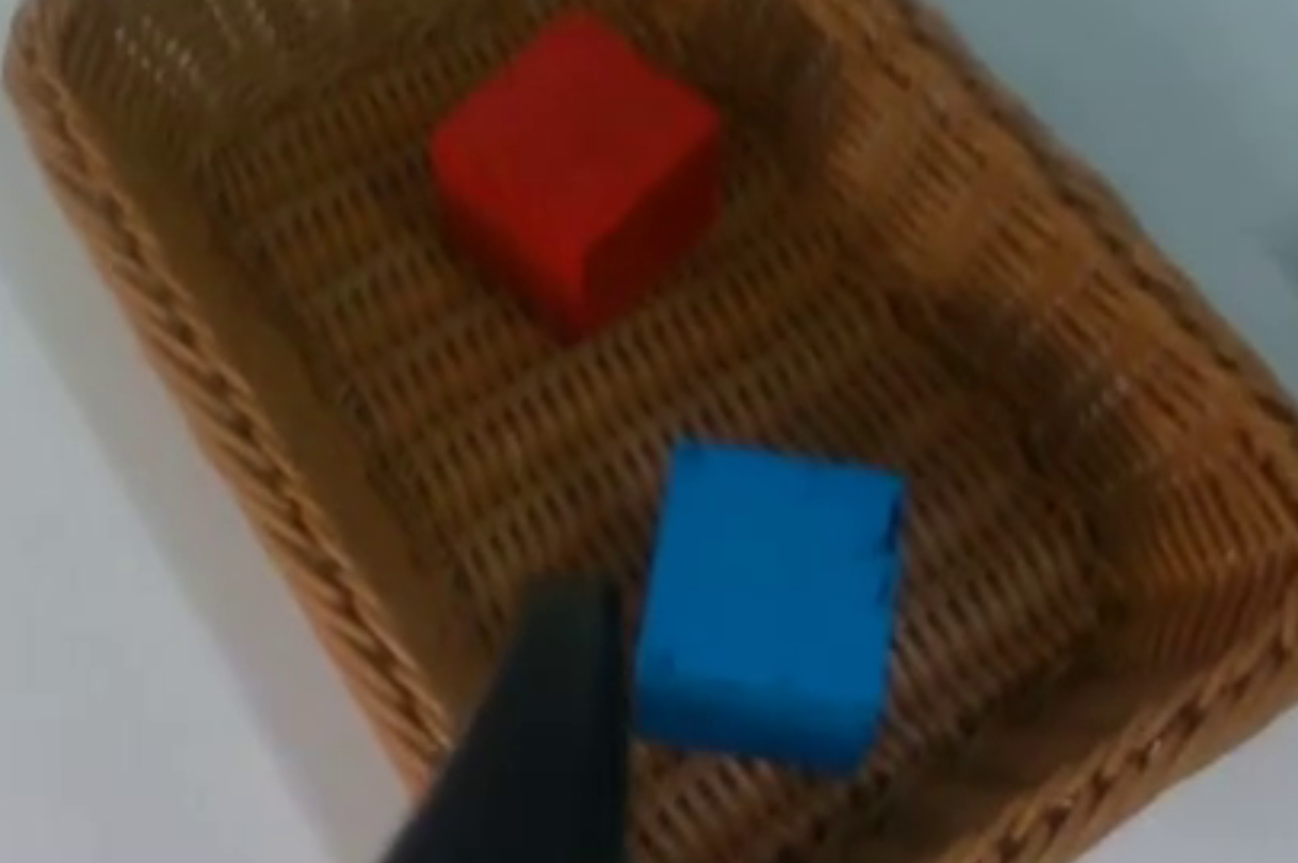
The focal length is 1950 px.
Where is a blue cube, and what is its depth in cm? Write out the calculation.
Position in the image: (772, 576)
Opposite edges: (747, 751), (796, 458)
Size in pixels = √((796 - 747)² + (751 - 458)²) = 297 px
Actual size ≈ 6.2 cm
Distance = focal length × actual size / size in pixels = 1950 × 6.2 / 297 = 40.7 cm
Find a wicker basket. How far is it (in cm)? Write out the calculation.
Position in the image: (922, 298)
Opposite edges: (300, 595), (1012, 101)
Size in pixels = √((1012 - 300)² + (595 - 101)²) = 867 px
Actual size ≈ 19.6 cm
Distance = focal length × actual size / size in pixels = 1950 × 19.6 / 867 = 44.1 cm
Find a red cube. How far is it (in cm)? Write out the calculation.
Position in the image: (580, 161)
Opposite edges: (485, 266), (670, 80)
Size in pixels = √((670 - 485)² + (266 - 80)²) = 262 px
Actual size ≈ 6.5 cm
Distance = focal length × actual size / size in pixels = 1950 × 6.5 / 262 = 48.4 cm
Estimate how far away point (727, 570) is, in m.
0.400
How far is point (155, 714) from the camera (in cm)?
45.0
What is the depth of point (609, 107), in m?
0.459
